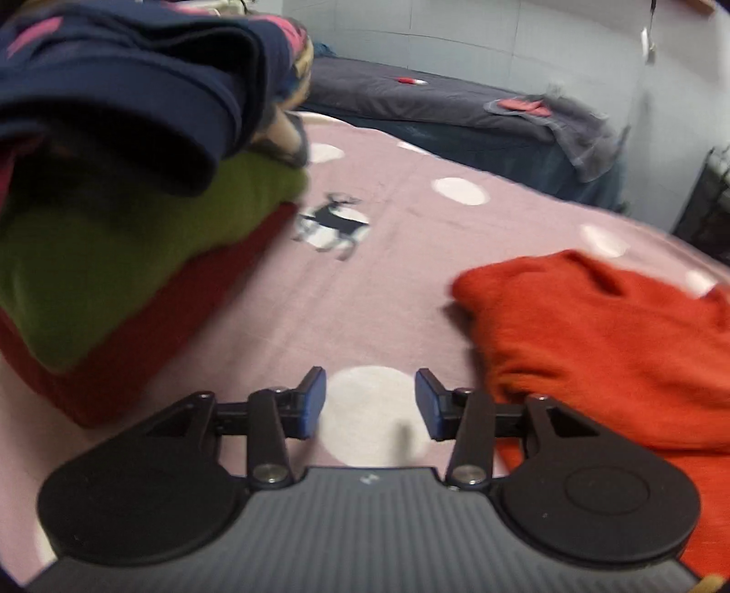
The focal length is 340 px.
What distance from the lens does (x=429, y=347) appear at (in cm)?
18.4

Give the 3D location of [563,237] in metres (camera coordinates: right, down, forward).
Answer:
(0.197, -0.055, 0.296)

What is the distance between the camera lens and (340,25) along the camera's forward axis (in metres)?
1.525

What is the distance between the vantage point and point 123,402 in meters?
0.125

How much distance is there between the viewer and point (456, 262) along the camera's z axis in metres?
0.247

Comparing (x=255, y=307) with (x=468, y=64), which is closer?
(x=255, y=307)

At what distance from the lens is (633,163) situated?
3.132 feet

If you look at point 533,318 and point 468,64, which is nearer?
point 533,318

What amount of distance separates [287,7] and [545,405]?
2.614 metres

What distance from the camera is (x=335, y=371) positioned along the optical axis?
166mm

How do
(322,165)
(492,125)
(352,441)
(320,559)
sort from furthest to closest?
(492,125)
(322,165)
(352,441)
(320,559)

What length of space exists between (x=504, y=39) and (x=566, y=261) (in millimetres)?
1386

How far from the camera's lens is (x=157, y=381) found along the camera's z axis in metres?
0.143

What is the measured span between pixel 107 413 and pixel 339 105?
3.503ft

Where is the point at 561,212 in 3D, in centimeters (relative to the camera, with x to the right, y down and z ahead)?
(22.8, -9.3, 34.1)

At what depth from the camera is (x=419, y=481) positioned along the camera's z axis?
0.183 feet

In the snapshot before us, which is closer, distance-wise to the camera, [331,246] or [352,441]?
[352,441]

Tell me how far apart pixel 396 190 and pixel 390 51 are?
1.608 metres

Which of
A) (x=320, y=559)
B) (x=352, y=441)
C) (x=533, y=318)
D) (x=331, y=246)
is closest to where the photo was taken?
(x=320, y=559)

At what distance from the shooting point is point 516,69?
1103mm

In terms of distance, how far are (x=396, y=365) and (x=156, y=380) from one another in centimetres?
12.5

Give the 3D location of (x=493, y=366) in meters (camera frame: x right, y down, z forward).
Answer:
(0.066, 0.038, 0.164)

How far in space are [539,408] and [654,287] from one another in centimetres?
25.2
